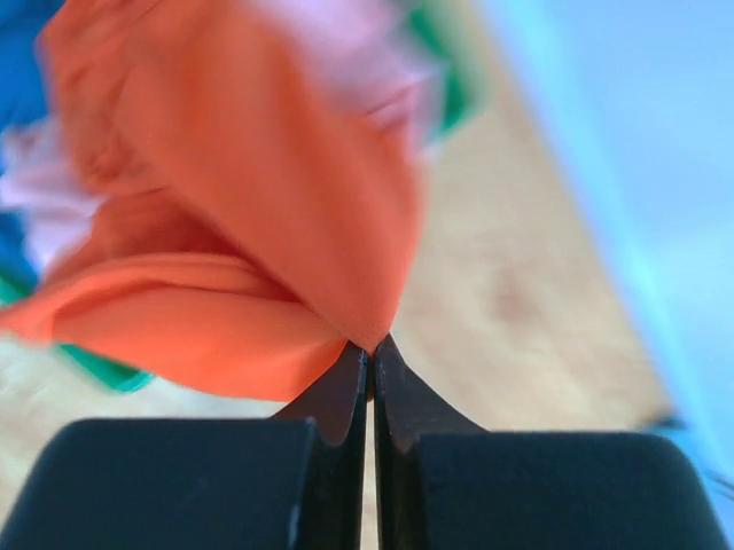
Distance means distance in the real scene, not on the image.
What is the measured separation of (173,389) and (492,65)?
1.419 ft

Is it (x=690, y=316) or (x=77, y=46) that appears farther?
(x=690, y=316)

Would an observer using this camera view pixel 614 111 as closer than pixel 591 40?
No

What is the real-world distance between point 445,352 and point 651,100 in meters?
0.32

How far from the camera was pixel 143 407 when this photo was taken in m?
0.38

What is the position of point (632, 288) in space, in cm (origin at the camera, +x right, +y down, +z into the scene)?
(36.1, 1.4, 62.3)

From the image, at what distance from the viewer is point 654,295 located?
622 millimetres

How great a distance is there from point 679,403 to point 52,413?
86.8cm

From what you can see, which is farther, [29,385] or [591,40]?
[591,40]

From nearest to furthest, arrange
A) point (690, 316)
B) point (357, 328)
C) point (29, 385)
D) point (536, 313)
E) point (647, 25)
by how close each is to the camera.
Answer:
1. point (357, 328)
2. point (29, 385)
3. point (647, 25)
4. point (536, 313)
5. point (690, 316)

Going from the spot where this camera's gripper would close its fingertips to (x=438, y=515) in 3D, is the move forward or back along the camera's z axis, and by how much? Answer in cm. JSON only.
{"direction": "back", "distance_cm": 11.6}

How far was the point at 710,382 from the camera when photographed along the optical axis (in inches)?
26.39

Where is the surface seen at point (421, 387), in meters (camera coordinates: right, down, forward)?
(0.010, 0.023, 0.096)

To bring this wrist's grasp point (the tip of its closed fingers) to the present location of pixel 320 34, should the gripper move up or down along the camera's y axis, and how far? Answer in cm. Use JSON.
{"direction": "up", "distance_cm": 18.3}

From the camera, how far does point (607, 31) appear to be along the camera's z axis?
405 mm

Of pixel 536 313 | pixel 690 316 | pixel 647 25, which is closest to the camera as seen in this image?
pixel 647 25

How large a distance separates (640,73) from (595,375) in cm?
40.0

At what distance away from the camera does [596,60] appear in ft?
1.42

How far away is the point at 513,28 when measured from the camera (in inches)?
17.76

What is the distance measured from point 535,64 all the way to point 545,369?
367mm

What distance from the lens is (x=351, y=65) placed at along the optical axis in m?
0.30

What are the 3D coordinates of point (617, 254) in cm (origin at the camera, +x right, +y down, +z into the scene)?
(32.5, -3.1, 59.4)

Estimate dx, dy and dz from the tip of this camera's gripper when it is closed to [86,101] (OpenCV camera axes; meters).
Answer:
(-0.173, -0.127, 0.118)

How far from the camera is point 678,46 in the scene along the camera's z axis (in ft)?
1.21

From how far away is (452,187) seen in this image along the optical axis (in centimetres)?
46.1

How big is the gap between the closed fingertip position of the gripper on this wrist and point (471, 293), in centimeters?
36.9

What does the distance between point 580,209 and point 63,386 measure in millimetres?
563
